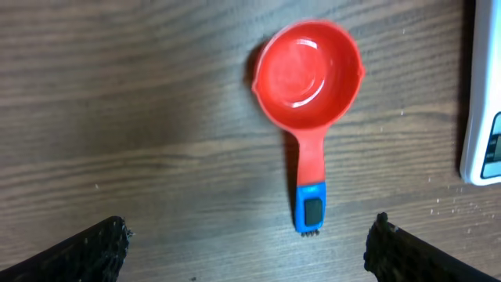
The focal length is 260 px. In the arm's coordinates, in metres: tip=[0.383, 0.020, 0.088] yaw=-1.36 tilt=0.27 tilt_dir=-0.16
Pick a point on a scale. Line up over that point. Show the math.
Scale: pixel (481, 160)
Going straight down, the gripper lands at: (237, 160)
Offset right in the image ~ 0.183 m
Offset up in the image ~ 0.002 m
Image right, in the arm's axes = (cos(yaw), sin(yaw)) = (cos(-1.36), sin(-1.36)) = (0.209, -0.978)
Image up, in the arm's axes = (-sin(yaw), cos(yaw)) = (0.978, 0.209)
Move = offset right * image right + offset up * image up = 0.183 * (0.209, -0.978) + 0.002 * (0.978, 0.209) = (0.040, -0.179) m
Goal = tip + move = (0.383, 0.020) + (0.040, -0.179) = (0.423, -0.159) m
Distance to move = sqrt(0.040**2 + (-0.179)**2) = 0.183 m
Already lined up (within 0.02 m)? 0.183 >= 0.02, so no
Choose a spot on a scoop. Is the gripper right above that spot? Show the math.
Scoop: pixel (310, 71)
Going straight down, the gripper lands at: (237, 160)
Offset right in the image ~ 0.049 m
Offset up in the image ~ 0.064 m
Image right, in the arm's axes = (cos(yaw), sin(yaw)) = (cos(-1.36), sin(-1.36)) = (0.209, -0.978)
Image up, in the arm's axes = (-sin(yaw), cos(yaw)) = (0.978, 0.209)
Move = offset right * image right + offset up * image up = 0.049 * (0.209, -0.978) + 0.064 * (0.978, 0.209) = (0.073, -0.035) m
Goal = tip + move = (0.383, 0.020) + (0.073, -0.035) = (0.456, -0.015) m
Distance to move = sqrt(0.073**2 + (-0.035)**2) = 0.081 m
Lined up (within 0.02 m)? 0.081 >= 0.02, so no
